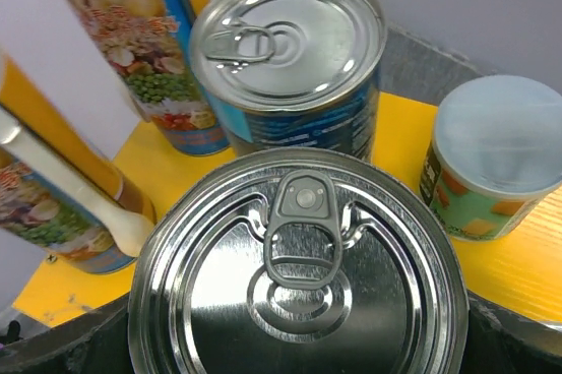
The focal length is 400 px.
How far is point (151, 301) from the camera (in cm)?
9.5
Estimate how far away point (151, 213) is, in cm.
25.2
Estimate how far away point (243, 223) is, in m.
0.103
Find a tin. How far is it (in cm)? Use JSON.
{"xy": [287, 49], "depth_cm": 17.2}
